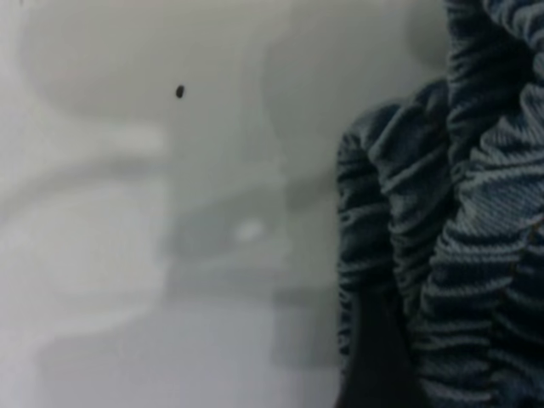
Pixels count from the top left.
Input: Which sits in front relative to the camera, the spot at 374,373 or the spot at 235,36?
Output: spot at 374,373
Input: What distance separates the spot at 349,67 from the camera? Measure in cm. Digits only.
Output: 12.9
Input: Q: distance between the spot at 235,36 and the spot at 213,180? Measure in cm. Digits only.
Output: 3.5
